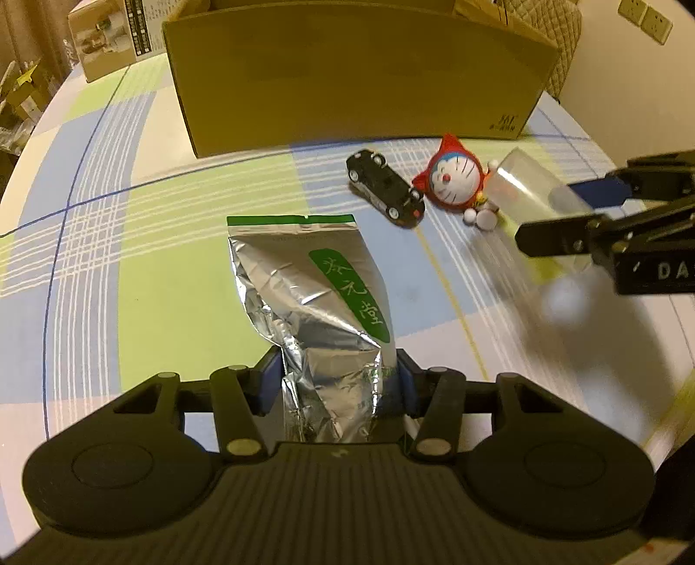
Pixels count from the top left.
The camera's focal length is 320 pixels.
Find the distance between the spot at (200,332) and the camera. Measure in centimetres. 17.9 cm.
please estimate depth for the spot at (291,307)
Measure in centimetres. 13.7 cm.
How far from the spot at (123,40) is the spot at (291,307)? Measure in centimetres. 48.6 cm.
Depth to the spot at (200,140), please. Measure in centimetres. 22.8 cm.
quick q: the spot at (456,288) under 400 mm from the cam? Yes.
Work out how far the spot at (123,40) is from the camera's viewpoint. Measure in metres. 0.294 m.
